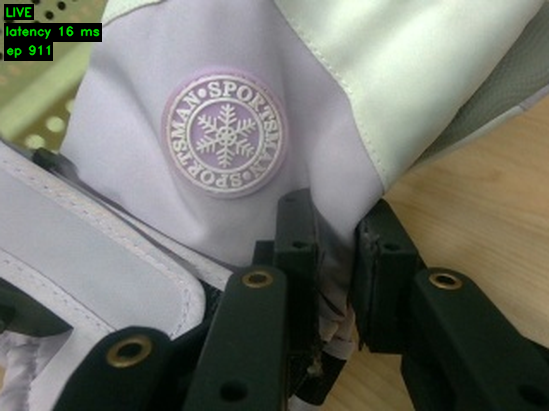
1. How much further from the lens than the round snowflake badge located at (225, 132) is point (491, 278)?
approx. 9.2 centimetres
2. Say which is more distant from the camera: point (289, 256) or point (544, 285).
point (544, 285)
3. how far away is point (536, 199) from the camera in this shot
approx. 19.3 centimetres
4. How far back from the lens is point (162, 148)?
approx. 9.1 centimetres
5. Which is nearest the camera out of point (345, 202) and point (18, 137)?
point (345, 202)
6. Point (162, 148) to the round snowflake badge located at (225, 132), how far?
approx. 1.6 centimetres
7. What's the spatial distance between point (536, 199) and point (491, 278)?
approx. 5.3 centimetres
